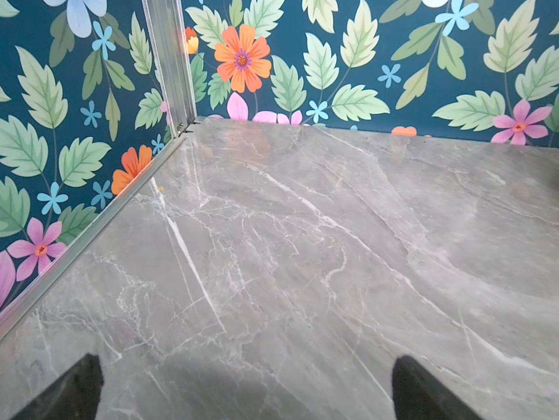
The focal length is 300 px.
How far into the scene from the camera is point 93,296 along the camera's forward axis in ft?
0.714

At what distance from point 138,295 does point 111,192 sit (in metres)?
0.218

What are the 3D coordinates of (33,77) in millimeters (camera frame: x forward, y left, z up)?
(260, 237, 119)

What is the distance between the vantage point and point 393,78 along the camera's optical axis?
0.412 m

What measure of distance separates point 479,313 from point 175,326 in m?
0.210

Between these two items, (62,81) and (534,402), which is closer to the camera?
(534,402)

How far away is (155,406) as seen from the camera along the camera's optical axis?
16.7 cm

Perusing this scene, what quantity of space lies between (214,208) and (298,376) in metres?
0.168

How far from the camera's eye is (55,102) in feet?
0.934

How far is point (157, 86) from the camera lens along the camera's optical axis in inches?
17.48

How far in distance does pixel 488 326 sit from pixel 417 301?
0.042 metres

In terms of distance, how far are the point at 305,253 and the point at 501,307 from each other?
0.139m

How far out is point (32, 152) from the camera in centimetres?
26.9

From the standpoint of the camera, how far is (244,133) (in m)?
0.413

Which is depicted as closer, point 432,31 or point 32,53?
point 32,53

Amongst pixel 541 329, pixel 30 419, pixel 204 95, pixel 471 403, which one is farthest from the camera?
pixel 204 95

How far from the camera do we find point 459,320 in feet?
0.710

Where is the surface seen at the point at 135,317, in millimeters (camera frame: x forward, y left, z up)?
(207, 105, -73)

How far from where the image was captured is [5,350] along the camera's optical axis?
18.6 cm

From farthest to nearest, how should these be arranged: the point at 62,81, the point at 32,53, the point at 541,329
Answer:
the point at 62,81 → the point at 32,53 → the point at 541,329

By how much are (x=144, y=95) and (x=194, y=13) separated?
0.131 metres

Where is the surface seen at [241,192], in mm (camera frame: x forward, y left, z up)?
(316, 43, 18)
